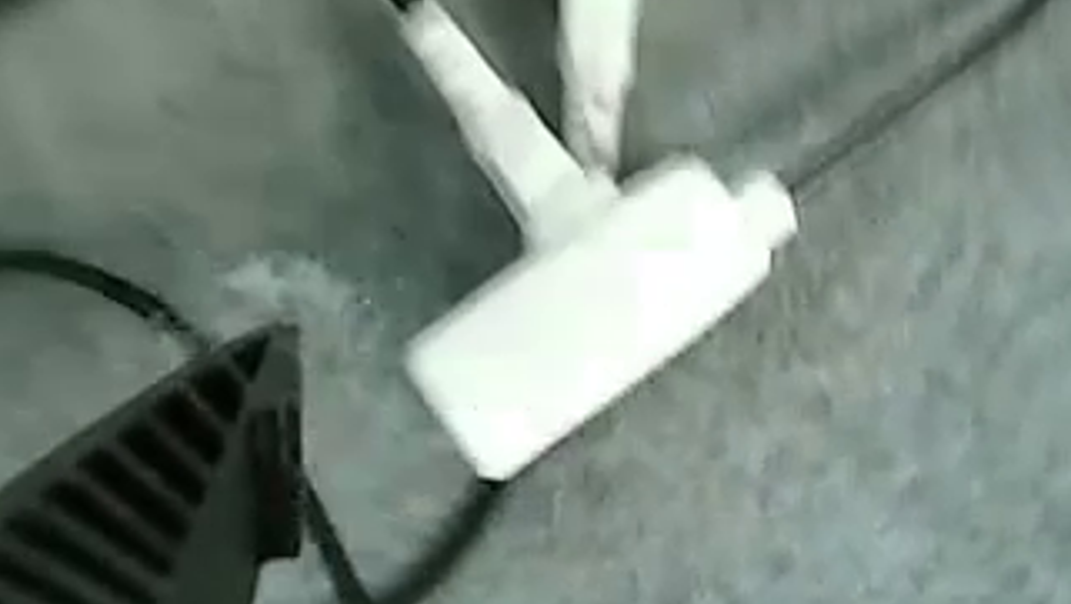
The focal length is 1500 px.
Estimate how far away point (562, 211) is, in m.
0.202
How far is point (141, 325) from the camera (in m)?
0.248
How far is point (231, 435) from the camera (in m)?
0.115
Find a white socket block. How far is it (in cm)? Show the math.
Pixel: (642, 278)
Opposite edges: (444, 423), (770, 179)
Size in the image = sqrt((770 - 444)**2 + (423 - 179)**2) = 407 px
Actual size ~ 5.6 cm
Depth = focal length * actual size / size in the image = 1500 * 5.6 / 407 = 20.6 cm
